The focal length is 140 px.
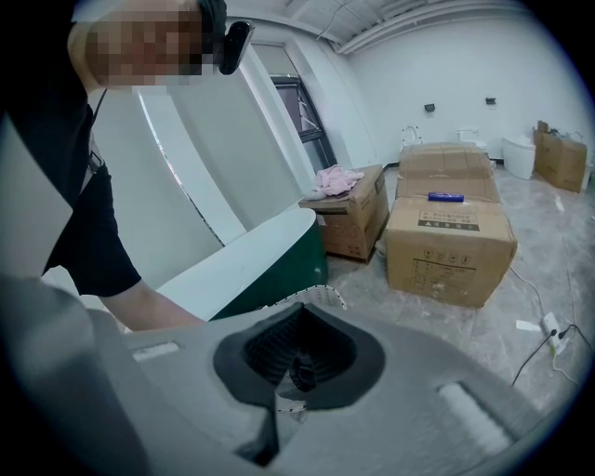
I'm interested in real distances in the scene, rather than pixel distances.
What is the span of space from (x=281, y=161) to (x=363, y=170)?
854 mm

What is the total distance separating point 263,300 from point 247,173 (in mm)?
1143

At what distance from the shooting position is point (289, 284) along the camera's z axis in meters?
0.68

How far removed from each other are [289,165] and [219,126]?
0.81 metres

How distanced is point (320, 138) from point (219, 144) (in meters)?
1.48

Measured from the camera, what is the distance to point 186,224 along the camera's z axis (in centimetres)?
98.0

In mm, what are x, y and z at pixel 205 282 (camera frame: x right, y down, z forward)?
(-697, 356, 907)

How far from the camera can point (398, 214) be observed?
611mm

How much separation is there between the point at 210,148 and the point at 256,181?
515 millimetres

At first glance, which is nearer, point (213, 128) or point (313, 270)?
point (313, 270)

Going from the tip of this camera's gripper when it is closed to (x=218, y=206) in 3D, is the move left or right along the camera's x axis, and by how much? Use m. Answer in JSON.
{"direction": "left", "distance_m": 0.606}

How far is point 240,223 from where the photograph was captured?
1.10m

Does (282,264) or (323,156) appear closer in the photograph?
(282,264)

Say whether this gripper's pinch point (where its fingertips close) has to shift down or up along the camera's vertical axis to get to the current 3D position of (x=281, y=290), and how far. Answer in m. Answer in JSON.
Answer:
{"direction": "down", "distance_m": 0.213}

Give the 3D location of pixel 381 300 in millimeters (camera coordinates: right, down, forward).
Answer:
(504, 409, 751)

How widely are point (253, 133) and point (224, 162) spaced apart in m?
0.43

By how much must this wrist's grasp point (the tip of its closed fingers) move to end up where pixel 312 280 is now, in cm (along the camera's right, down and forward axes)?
(8.8, 23.3, 74.4)

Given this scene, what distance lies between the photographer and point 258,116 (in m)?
1.18

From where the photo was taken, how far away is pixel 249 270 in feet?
3.61

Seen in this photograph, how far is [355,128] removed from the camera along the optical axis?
1.85 m

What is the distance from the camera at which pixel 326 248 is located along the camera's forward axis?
122.0 cm

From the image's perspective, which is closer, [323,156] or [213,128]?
[213,128]

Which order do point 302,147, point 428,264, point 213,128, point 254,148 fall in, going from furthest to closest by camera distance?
point 302,147, point 254,148, point 213,128, point 428,264

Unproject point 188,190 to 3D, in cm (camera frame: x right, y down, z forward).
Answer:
(-78.8, -31.3, 82.3)

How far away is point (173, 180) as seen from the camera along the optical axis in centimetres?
86.5

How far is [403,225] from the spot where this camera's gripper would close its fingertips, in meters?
0.64

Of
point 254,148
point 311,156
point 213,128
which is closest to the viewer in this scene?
point 213,128
